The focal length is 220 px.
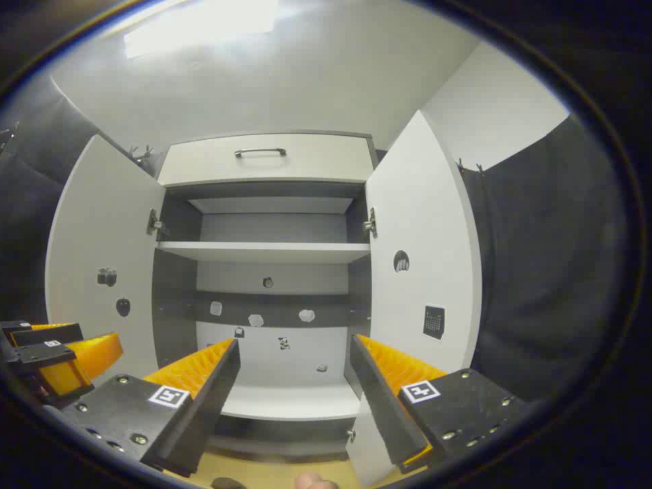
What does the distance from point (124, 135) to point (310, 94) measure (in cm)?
242.3

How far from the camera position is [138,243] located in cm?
32.3

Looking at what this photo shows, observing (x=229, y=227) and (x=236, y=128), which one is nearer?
(x=229, y=227)

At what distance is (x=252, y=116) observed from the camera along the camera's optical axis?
1.980 meters

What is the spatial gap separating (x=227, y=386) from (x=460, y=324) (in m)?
0.212

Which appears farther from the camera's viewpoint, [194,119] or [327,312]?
[194,119]

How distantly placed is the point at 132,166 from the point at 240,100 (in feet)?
6.999

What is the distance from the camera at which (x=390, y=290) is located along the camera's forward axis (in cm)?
35.6

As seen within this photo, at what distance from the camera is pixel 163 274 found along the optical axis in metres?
0.423

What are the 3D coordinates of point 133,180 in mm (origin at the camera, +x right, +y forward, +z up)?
(-366, 284, 149)

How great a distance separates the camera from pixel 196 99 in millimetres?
1464

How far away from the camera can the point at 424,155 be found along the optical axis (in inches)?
9.56

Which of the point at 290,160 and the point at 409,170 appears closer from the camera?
the point at 409,170

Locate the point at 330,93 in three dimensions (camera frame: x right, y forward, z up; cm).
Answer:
(13.3, 184.7, 185.7)

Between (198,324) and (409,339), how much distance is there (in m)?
0.649

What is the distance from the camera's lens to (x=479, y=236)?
0.831m

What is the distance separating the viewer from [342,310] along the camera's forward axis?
0.673 m

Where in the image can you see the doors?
[100,272]
